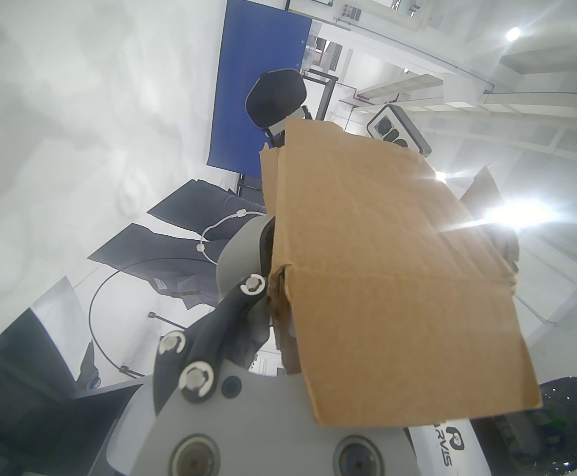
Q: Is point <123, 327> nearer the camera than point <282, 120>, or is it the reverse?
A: Point <282, 120>, I think.
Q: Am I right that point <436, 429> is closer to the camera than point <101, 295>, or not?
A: Yes.
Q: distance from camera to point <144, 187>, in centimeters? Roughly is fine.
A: 30cm or so.
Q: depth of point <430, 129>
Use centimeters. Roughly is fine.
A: 605cm.
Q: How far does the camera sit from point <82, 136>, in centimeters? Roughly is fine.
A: I'd say 18cm.
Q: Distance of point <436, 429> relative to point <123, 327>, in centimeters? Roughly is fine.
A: About 193cm, straight-line.
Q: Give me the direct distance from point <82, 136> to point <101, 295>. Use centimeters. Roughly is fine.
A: It comes to 148cm.
